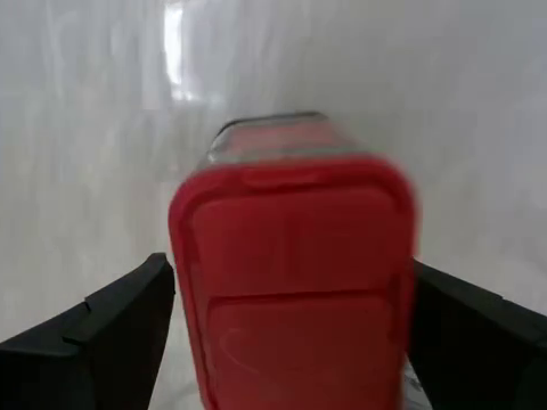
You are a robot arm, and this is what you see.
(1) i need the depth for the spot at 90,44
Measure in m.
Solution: 0.127 m.
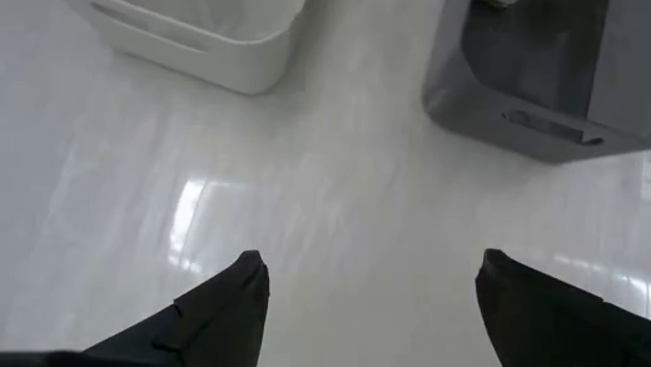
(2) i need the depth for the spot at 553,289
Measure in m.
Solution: 0.077 m.
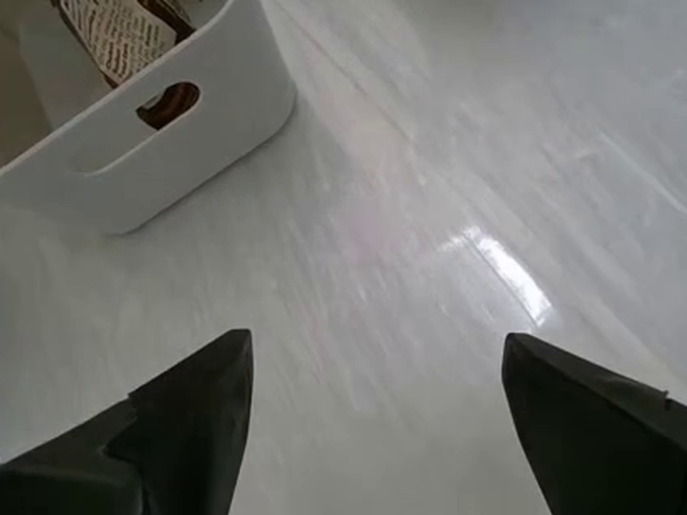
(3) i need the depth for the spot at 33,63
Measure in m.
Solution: 0.315 m.
